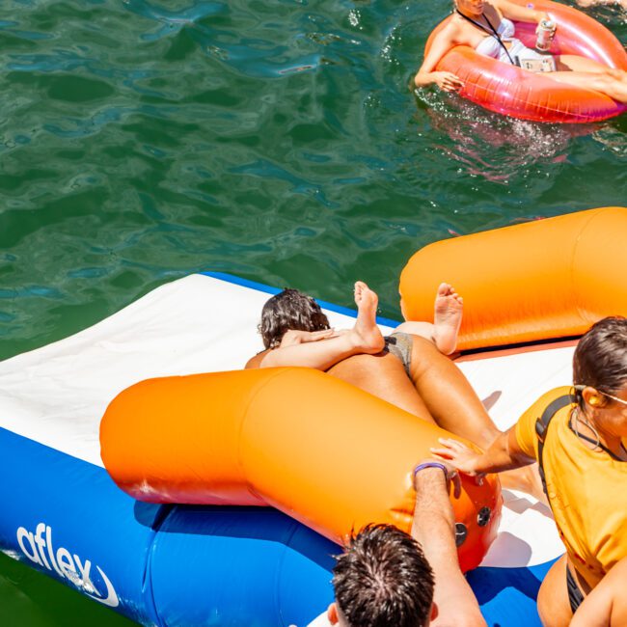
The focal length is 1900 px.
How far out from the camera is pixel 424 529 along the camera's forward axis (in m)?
4.95

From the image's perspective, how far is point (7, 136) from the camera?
12156 mm

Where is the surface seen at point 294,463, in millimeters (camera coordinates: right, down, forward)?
(-54, 427, 5395)

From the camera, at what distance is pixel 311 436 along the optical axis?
540cm

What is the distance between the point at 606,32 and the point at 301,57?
2.23 meters

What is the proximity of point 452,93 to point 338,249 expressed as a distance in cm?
207

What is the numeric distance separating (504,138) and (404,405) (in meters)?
5.85

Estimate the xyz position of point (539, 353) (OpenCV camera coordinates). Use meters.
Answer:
(0.90, 0.16, 7.57)

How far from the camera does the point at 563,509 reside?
4.77 m

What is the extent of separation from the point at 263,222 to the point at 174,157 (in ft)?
3.57

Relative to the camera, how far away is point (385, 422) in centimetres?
537

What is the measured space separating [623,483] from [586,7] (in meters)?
10.8

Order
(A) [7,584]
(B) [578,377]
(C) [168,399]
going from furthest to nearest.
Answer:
1. (A) [7,584]
2. (C) [168,399]
3. (B) [578,377]

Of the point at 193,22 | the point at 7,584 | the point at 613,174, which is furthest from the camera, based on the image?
the point at 193,22

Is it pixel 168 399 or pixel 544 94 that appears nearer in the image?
pixel 168 399

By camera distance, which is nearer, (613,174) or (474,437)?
(474,437)

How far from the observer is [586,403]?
4.57 m

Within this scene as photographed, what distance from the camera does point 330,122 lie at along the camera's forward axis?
12.6m

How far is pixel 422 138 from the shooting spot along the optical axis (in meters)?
12.2

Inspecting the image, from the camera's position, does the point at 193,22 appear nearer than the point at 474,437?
No

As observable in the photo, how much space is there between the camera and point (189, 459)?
5.87 metres

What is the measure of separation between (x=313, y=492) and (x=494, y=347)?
2.70 meters

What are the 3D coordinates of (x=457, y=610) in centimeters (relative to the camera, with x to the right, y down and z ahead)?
(35, 71, 456)
